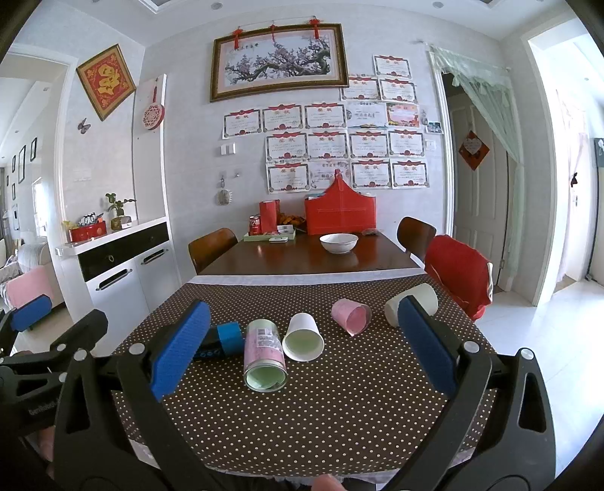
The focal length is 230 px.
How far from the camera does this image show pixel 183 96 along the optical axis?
140.9 centimetres

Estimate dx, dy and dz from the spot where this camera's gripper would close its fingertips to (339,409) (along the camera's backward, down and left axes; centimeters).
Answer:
(-14.0, 22.5, -5.2)

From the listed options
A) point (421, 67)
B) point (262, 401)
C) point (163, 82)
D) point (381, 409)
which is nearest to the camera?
point (381, 409)

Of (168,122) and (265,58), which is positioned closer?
(265,58)

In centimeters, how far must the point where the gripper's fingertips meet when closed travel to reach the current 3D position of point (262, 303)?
51.8

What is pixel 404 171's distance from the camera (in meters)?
1.446

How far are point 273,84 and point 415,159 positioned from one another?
111.1cm

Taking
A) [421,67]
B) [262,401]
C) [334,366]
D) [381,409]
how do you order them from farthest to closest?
[421,67] > [334,366] > [262,401] > [381,409]

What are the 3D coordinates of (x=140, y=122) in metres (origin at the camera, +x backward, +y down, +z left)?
(-1.432, -0.924, 1.360)

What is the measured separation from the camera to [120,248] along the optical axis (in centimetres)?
108.1

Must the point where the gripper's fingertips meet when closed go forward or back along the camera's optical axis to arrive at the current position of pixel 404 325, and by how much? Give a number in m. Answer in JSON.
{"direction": "back", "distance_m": 0.029}

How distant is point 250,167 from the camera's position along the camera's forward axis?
1509 mm

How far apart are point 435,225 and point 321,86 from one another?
1.268 m

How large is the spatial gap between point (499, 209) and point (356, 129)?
1663 mm

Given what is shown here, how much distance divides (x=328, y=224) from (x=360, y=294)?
2.458 feet

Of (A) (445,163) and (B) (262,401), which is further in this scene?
(A) (445,163)

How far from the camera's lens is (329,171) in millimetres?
1484

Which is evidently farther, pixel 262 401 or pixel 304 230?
pixel 304 230

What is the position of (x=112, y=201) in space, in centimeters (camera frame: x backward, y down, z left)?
(-116.9, -21.5, 128.4)

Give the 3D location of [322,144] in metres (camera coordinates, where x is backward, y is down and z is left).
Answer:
(-1.448, -0.580, -0.129)

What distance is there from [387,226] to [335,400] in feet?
4.556

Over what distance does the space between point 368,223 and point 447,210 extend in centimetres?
70.4

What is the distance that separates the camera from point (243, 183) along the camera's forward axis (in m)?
1.536

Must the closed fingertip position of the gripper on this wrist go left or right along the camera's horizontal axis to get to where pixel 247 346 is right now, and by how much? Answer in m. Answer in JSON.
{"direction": "left", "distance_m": 0.097}

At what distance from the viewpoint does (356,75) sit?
1.317 m

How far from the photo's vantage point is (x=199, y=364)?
367 mm

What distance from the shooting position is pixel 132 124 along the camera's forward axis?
4.721ft
